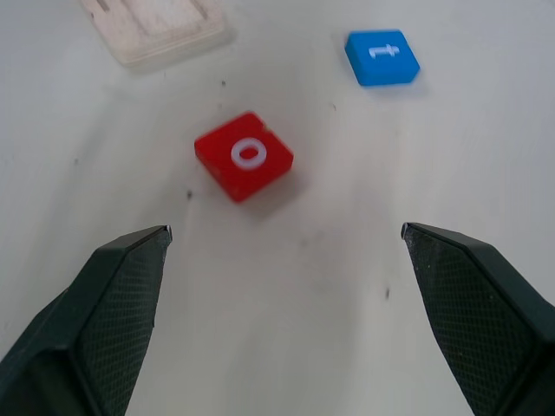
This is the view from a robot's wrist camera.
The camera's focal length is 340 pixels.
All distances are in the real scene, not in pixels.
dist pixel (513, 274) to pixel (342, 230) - 111 millimeters
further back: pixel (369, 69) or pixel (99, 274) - pixel (369, 69)
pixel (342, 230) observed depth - 179 millimeters
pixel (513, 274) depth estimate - 68 millimeters
